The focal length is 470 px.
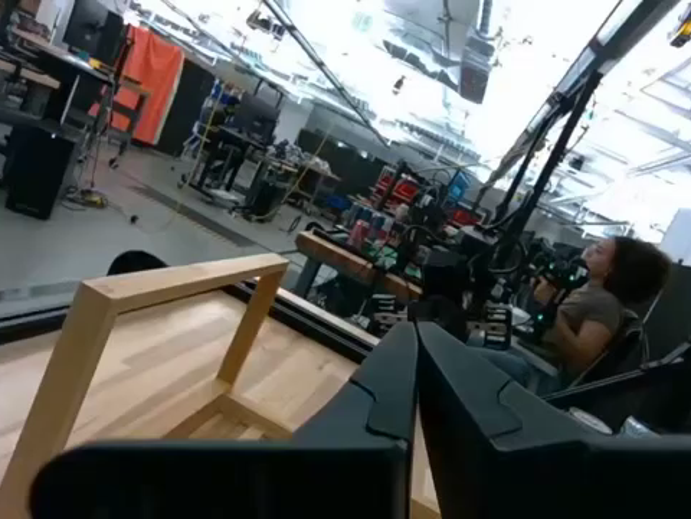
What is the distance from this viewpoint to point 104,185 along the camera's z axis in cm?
459.1

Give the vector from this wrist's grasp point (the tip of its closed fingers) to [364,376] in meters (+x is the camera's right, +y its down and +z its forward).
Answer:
(-0.014, -0.001, -0.033)

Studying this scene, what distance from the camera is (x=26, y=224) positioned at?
3041mm

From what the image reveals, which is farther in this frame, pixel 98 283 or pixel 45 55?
pixel 45 55

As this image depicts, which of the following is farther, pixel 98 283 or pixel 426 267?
pixel 426 267

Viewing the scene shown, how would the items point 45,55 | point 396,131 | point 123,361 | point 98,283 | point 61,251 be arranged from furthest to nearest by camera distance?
point 396,131, point 45,55, point 61,251, point 123,361, point 98,283

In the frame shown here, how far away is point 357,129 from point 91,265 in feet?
11.694

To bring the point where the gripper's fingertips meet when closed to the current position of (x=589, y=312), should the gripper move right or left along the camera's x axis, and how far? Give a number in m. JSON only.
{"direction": "right", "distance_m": 0.911}

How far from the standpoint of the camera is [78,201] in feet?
12.659

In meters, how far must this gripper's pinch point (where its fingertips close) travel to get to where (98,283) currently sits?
0.192

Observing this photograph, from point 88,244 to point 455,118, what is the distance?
3969 mm

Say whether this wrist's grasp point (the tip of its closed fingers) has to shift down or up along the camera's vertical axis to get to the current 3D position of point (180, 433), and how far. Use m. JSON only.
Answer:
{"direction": "down", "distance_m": 0.134}

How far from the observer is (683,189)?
4496 millimetres

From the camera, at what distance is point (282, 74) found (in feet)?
18.416

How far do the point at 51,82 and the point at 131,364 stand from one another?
3728 millimetres

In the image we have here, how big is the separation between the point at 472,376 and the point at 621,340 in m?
1.934

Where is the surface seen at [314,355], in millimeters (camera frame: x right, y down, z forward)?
(-47, 149, 731)

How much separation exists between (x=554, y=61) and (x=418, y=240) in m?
3.199

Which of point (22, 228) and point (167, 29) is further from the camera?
point (167, 29)

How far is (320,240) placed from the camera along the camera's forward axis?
188.0cm

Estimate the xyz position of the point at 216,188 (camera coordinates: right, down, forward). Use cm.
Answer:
(-155.0, -86.4, 577.8)

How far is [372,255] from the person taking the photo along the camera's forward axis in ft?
6.470

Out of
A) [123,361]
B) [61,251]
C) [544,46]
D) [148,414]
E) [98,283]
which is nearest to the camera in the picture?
[98,283]

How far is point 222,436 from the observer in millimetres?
445

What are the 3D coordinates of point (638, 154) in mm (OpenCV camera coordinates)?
(3013, -1074, 4582)

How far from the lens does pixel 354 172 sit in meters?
5.599

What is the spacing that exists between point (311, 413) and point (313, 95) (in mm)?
5504
